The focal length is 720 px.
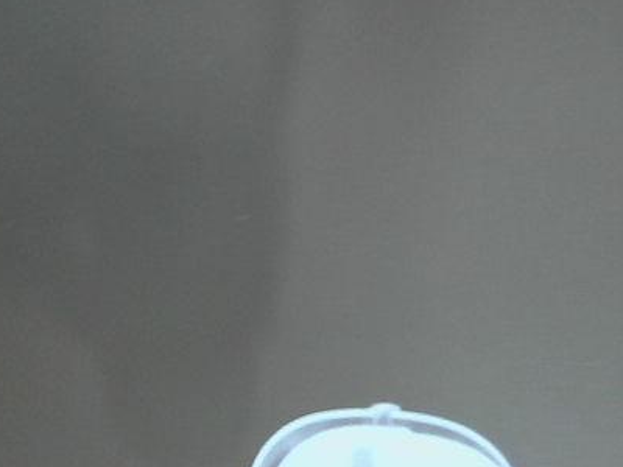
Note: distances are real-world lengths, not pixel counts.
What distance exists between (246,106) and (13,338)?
4.86 inches

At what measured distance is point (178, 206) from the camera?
0.884 feet

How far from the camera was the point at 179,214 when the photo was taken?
0.269m

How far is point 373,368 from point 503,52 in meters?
0.125

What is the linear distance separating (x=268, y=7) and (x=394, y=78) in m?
0.052

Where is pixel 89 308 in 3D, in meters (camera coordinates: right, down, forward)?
(-0.083, 0.028, 0.272)

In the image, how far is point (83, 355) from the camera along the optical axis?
272 millimetres

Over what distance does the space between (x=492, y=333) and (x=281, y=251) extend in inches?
3.37

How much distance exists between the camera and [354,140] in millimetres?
267

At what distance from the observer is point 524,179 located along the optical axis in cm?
26.7

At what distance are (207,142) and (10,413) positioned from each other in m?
0.128

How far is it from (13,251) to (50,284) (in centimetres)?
1.8

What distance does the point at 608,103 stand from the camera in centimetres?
26.5

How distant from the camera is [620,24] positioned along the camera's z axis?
263mm

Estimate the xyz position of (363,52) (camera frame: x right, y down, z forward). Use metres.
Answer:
(0.019, -0.065, 0.266)

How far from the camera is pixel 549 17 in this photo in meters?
0.264

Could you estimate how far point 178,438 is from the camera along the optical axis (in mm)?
273

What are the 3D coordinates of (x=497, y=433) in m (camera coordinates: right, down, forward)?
(0.071, 0.077, 0.271)
